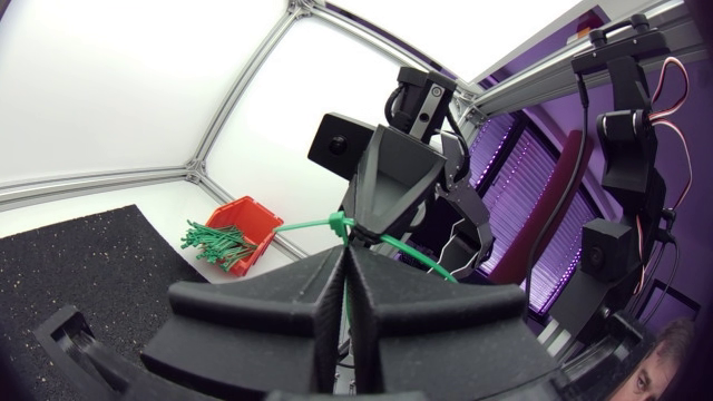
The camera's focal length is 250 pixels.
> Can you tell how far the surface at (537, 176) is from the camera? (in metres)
2.387 m
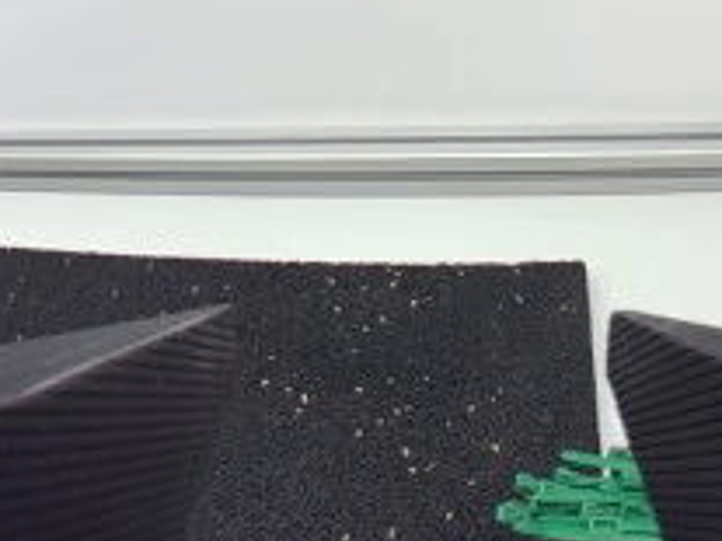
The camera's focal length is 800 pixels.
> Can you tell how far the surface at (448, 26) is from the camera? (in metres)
0.544 m
